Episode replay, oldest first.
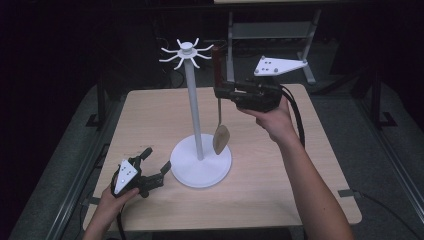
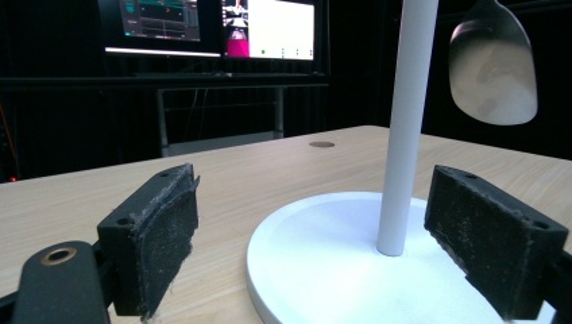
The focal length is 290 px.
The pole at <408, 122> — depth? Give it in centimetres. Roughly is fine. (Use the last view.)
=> 19 cm
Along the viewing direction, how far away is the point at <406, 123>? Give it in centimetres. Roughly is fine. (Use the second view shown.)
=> 19 cm
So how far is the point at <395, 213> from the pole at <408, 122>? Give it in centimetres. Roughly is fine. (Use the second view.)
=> 6 cm
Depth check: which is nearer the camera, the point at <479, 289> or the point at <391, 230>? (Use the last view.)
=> the point at <479, 289>
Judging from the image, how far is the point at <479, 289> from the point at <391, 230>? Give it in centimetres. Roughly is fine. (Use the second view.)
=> 13 cm
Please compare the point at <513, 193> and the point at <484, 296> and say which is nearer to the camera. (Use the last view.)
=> the point at <484, 296>
